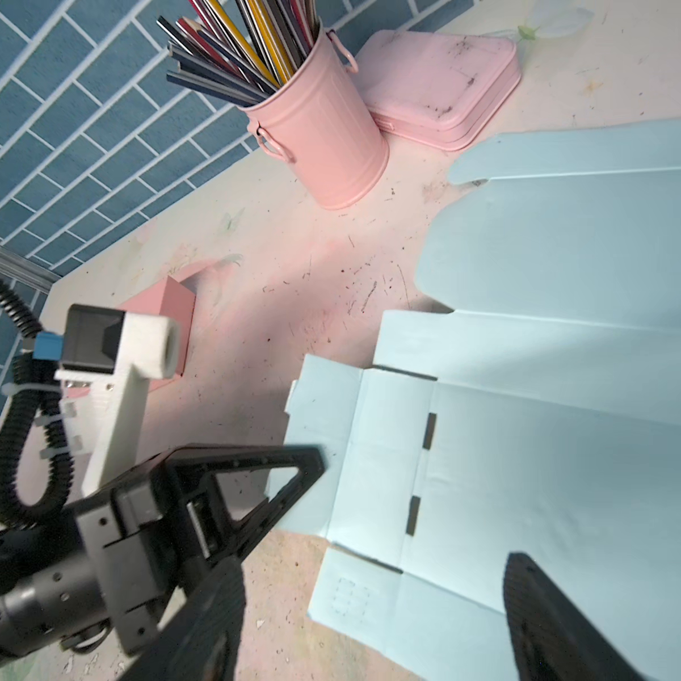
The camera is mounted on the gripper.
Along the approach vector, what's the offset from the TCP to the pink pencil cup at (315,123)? 11.9 in
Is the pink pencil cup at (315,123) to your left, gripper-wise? Yes
